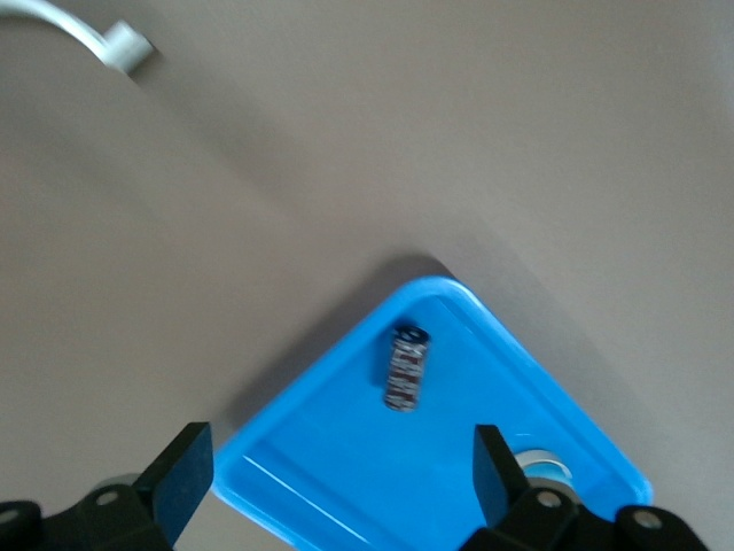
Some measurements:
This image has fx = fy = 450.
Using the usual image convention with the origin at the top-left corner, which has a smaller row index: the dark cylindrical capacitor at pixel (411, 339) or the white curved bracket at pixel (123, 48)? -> the white curved bracket
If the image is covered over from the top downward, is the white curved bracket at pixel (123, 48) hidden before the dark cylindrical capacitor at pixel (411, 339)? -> yes
